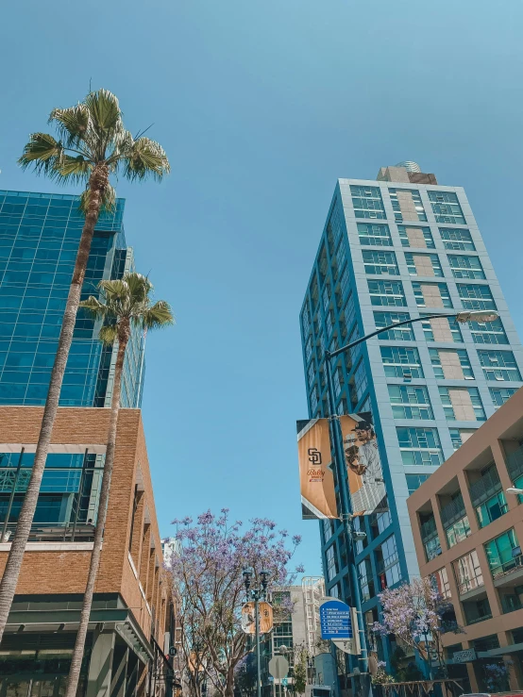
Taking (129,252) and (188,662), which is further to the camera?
(129,252)

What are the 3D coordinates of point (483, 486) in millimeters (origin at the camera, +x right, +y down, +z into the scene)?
(15639, 9696, 38938)

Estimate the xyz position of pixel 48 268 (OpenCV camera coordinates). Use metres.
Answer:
(-25.79, -9.72, 67.06)

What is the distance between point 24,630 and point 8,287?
56.3 m

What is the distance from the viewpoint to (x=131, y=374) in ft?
250

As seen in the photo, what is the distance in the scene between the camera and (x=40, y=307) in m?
64.2

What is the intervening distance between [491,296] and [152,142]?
6548 centimetres

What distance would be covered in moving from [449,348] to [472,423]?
1001 centimetres

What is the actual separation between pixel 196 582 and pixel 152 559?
3.90 meters

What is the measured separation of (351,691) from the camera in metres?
67.6

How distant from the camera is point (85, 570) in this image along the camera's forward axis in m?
16.5

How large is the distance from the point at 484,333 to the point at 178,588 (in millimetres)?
51043

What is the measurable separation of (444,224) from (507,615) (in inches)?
2238

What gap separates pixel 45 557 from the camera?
16.5 meters

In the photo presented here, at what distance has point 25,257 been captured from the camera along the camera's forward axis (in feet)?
221

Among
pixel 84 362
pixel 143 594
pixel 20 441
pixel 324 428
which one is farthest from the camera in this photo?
pixel 84 362

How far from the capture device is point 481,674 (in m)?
40.2

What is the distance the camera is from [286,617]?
124ft

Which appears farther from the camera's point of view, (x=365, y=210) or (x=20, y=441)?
(x=365, y=210)

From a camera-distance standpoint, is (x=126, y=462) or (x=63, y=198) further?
(x=63, y=198)

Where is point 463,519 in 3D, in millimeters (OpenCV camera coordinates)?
(15216, 12840, 41594)

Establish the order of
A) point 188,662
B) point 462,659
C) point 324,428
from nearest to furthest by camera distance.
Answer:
1. point 324,428
2. point 188,662
3. point 462,659

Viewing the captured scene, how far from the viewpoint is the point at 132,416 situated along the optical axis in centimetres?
1983
